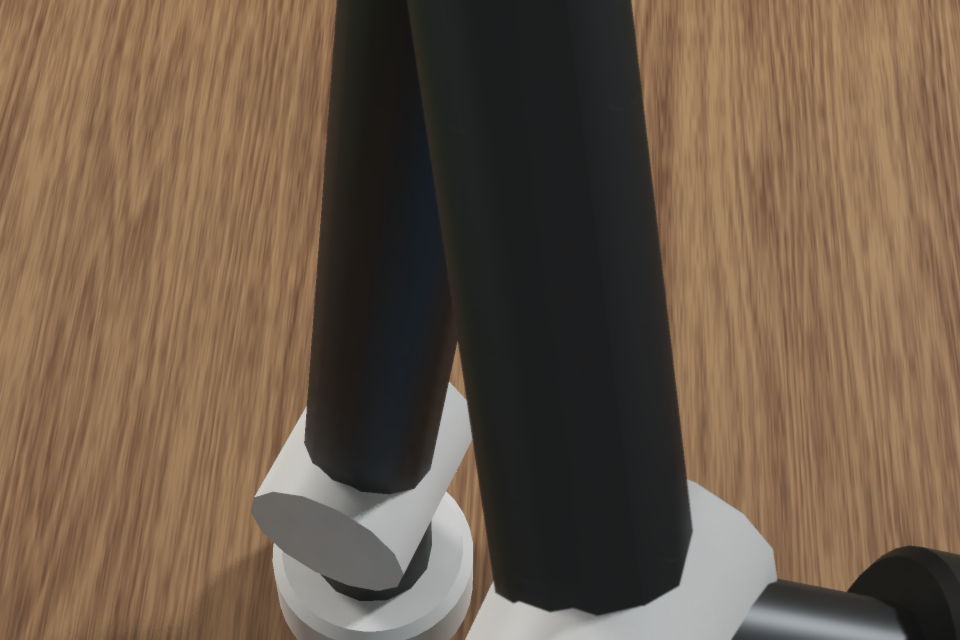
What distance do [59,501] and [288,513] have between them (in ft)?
0.540

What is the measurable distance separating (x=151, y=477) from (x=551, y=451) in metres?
0.418

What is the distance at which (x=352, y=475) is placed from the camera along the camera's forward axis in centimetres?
61.3

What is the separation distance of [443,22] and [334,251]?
0.521ft

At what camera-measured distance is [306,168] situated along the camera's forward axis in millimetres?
856

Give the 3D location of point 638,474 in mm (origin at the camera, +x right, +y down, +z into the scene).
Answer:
(33, 32, 382)

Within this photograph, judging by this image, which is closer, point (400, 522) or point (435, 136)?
point (435, 136)

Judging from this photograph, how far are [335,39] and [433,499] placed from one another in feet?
0.782

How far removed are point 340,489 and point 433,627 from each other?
10.3 centimetres

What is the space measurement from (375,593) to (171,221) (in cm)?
23.2

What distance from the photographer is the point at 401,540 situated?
627 mm

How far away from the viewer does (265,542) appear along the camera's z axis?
75.0 centimetres

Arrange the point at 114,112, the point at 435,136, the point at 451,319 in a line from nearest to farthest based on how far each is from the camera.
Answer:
the point at 435,136 → the point at 451,319 → the point at 114,112

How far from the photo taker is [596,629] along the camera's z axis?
38.5cm

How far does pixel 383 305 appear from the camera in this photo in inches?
20.34

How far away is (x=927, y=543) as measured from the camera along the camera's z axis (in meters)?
0.754

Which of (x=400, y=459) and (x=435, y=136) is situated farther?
(x=400, y=459)

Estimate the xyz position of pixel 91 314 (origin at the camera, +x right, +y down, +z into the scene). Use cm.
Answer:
(-17.2, -0.2, 81.0)

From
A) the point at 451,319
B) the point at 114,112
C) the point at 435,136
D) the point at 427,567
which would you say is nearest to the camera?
the point at 435,136

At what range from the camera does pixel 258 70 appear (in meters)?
0.889

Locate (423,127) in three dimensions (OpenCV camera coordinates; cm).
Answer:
(-1.4, -4.7, 44.5)

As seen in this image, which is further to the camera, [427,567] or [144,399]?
[144,399]

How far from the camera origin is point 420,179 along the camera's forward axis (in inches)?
18.26
